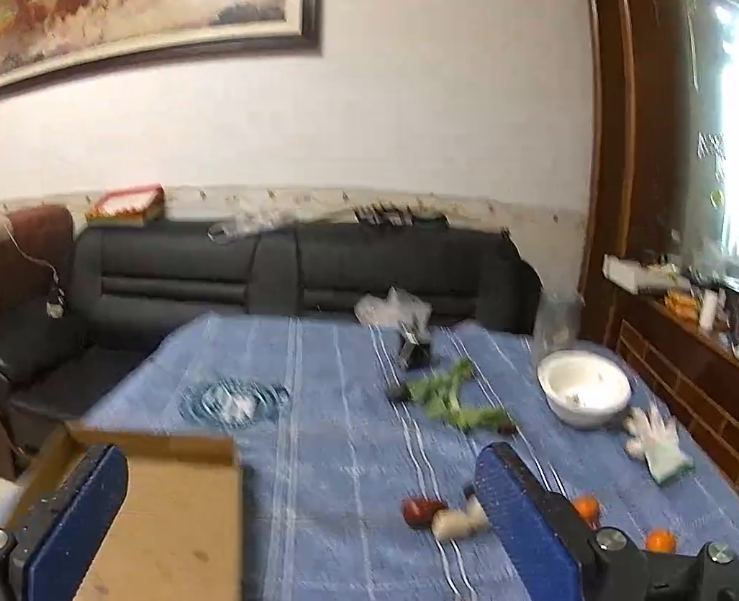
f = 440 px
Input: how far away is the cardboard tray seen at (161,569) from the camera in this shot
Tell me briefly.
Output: Maybe 0.29 m.
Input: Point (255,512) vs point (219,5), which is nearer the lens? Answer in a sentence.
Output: That would be point (255,512).
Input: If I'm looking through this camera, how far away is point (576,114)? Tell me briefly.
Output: Roughly 1.64 m.
